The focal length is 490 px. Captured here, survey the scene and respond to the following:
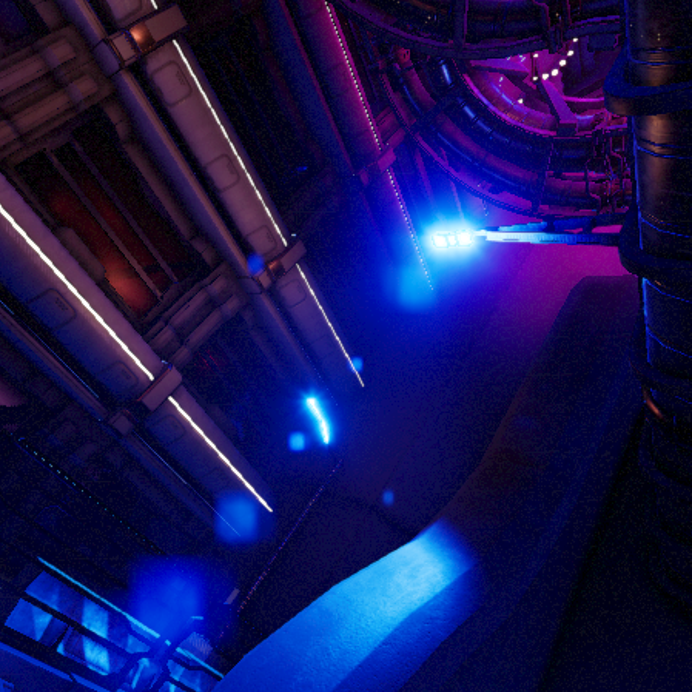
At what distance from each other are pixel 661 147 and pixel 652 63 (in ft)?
2.10

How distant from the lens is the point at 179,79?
10165 millimetres

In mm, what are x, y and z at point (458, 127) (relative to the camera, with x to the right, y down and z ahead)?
(3237, -6260, 15270)

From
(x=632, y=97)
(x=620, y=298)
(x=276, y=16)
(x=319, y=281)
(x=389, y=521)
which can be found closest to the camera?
(x=632, y=97)

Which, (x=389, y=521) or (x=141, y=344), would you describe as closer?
(x=141, y=344)

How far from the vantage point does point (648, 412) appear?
6.64 m

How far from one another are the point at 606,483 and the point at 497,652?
5.29m

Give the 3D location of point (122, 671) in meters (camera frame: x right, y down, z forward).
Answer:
(-2.24, 3.25, 4.53)

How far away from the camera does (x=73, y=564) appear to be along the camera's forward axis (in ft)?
32.4

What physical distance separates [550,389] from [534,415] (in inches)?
26.3

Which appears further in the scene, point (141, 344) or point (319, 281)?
point (319, 281)

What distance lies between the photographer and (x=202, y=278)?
38.5ft

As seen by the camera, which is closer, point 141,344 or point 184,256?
point 141,344

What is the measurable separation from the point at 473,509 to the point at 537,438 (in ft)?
6.01

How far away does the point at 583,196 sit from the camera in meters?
14.4

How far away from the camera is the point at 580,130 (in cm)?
1367

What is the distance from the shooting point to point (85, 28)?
9346mm

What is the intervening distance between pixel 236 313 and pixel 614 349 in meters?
8.54

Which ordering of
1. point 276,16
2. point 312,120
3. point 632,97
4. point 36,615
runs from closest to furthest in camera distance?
point 632,97
point 36,615
point 276,16
point 312,120

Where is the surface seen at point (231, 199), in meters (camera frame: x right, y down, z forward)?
(-2.58, -3.20, 11.37)

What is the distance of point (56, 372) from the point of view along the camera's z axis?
29.0 feet

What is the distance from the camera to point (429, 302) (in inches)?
671

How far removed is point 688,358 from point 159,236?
33.2 feet
